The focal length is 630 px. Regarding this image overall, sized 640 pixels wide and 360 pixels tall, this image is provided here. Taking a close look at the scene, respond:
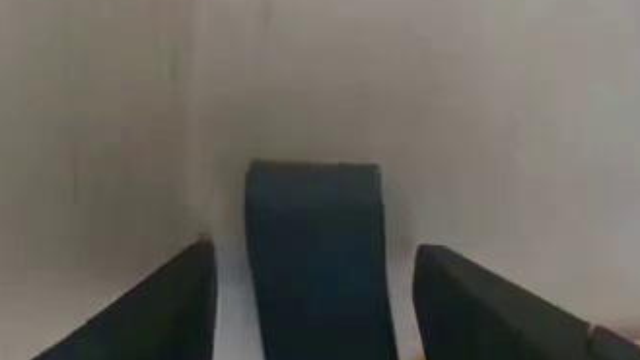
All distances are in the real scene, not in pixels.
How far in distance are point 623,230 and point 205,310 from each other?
76 millimetres

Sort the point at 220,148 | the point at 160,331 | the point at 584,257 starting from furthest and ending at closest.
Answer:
the point at 584,257, the point at 220,148, the point at 160,331

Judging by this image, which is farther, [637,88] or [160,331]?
[637,88]

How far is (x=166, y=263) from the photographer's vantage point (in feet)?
0.31

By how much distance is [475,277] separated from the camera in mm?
95

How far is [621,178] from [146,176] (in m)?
0.08

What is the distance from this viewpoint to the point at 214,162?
3.70 inches

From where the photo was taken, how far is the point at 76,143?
0.286 ft

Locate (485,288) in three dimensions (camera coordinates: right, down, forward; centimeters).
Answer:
(2.2, 1.5, 9.0)

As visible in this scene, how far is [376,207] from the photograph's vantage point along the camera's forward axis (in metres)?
0.09

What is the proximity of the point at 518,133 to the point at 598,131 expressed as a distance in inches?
0.57

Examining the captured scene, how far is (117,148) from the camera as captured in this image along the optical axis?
0.09m

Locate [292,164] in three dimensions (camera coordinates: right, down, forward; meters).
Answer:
(-0.004, -0.002, 0.097)

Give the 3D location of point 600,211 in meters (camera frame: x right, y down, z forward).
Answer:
(0.048, 0.005, 0.117)

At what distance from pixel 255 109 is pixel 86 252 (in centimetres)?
3.4

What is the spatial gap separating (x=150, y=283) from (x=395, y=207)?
4.2 centimetres

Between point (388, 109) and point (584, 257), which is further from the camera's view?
point (584, 257)

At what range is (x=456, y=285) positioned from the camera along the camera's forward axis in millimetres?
92

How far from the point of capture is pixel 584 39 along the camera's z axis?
0.338 ft

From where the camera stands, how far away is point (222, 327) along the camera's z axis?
0.10m

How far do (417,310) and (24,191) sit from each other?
0.07m

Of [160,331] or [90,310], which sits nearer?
[160,331]

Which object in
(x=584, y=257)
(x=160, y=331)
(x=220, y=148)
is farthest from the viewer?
(x=584, y=257)
